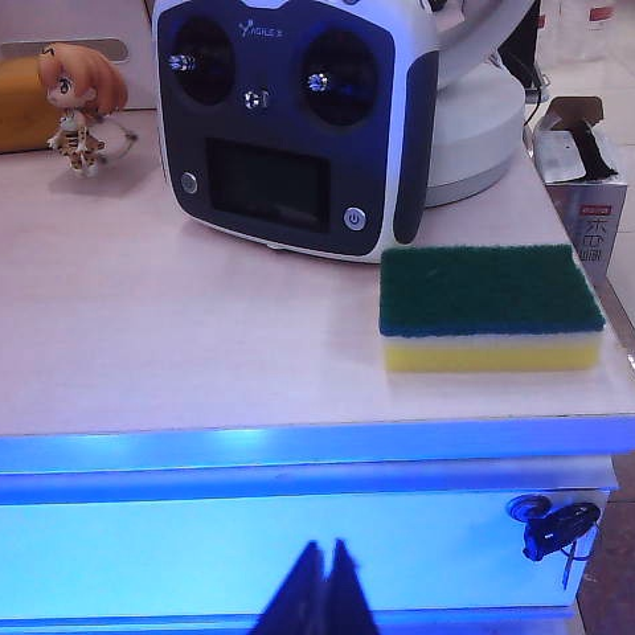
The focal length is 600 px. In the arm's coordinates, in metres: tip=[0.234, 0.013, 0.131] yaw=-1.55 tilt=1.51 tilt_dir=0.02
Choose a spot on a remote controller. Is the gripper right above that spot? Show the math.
Remote controller: at (296, 119)
Where the gripper would land: below the picture
Error right in the picture ≈ -0.043 m
Error up in the picture ≈ 0.272 m
Picture right, in the arm's axes = (cos(yaw), sin(yaw)) = (cos(-1.55), sin(-1.55)) = (0.021, -1.000)
Picture up, in the arm's axes = (-sin(yaw), cos(yaw)) = (1.000, 0.021)
Move = error right * picture right + error up * picture up = -0.043 * (0.021, -1.000) + 0.272 * (1.000, 0.021) = (0.271, 0.049) m
New position = tip + move = (0.234, 0.013) + (0.271, 0.049) = (0.505, 0.062) m
Distance to move = sqrt(0.271^2 + 0.049^2) = 0.275 m
Lined up (within 0.02 m)? 0.275 >= 0.02, so no
